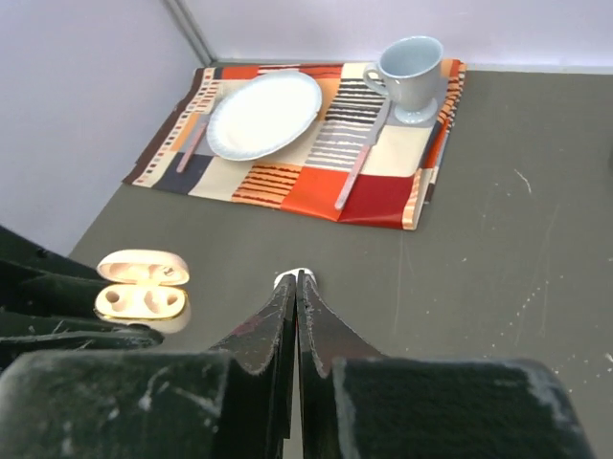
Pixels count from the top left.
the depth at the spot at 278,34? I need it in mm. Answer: 748 mm
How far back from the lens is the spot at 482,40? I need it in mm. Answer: 579 mm
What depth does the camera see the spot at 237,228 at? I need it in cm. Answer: 57 cm
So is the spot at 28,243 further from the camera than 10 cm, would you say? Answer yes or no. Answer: Yes
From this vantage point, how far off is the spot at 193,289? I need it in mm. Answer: 540 mm
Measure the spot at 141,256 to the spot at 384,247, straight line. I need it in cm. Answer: 33 cm
